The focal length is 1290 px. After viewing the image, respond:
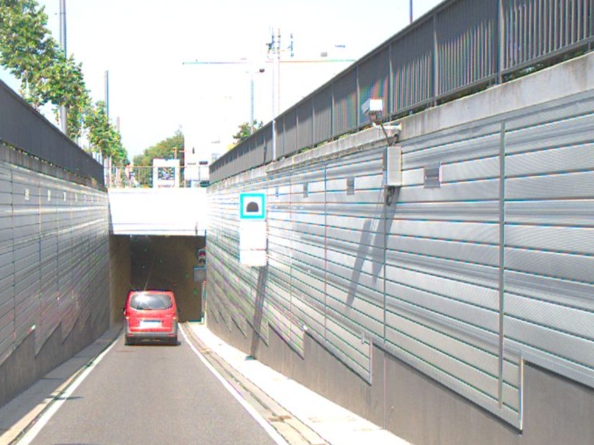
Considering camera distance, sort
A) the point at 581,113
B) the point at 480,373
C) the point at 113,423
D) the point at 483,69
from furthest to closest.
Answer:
1. the point at 113,423
2. the point at 483,69
3. the point at 480,373
4. the point at 581,113

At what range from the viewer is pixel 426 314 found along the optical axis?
1329cm

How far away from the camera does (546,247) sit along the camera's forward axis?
9.34 m

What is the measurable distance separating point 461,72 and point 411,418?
362cm

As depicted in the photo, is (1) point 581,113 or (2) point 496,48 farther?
(2) point 496,48

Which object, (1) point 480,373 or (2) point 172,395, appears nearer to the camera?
(1) point 480,373

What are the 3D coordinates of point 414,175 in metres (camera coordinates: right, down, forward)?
(1.23, -0.47, 13.88)

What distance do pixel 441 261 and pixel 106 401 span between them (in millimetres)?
8554

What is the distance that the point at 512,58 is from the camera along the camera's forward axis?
1098 centimetres

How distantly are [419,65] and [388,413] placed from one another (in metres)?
3.90

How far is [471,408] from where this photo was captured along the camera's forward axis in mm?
11367

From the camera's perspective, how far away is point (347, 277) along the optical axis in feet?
59.9

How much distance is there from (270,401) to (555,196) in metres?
11.1

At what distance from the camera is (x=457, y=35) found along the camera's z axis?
506 inches

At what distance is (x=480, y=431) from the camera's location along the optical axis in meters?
11.2

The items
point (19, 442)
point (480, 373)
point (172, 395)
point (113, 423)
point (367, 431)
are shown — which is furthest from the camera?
point (172, 395)

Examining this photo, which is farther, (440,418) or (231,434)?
(231,434)

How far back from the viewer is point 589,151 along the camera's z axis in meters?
8.39

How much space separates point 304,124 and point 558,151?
15991mm

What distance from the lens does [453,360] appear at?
12064mm

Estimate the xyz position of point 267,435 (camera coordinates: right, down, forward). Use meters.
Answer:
(-0.35, 2.36, 14.91)

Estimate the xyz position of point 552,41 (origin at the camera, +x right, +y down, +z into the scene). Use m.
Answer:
(1.89, -1.28, 9.90)

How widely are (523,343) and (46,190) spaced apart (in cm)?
1751
